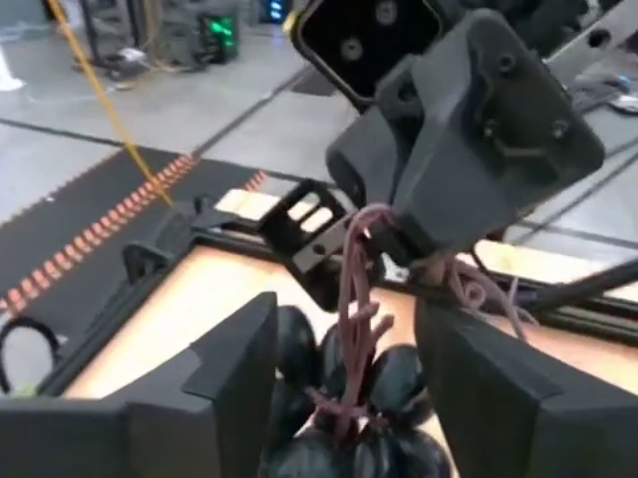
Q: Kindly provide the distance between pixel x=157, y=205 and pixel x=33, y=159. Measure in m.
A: around 1.08 meters
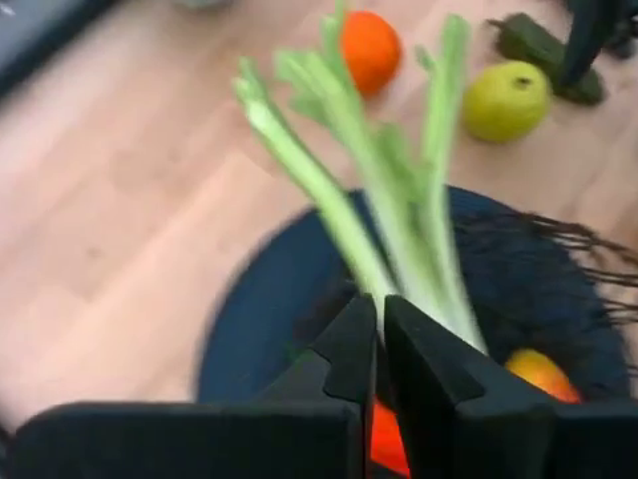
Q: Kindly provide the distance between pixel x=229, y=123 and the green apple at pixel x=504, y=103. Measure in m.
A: around 0.26 meters
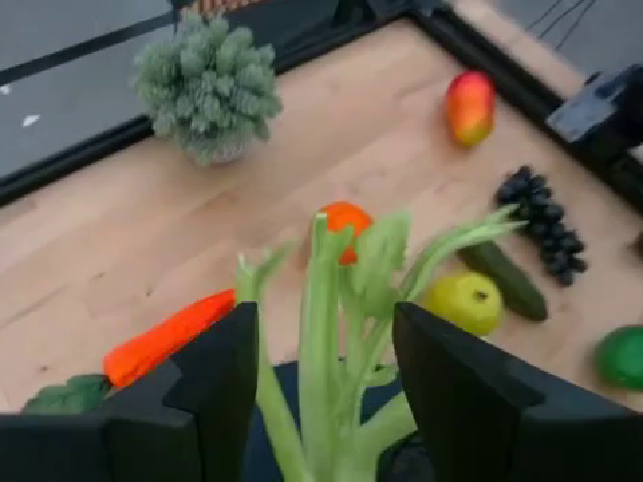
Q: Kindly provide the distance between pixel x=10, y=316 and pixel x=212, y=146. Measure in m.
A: around 0.25 meters
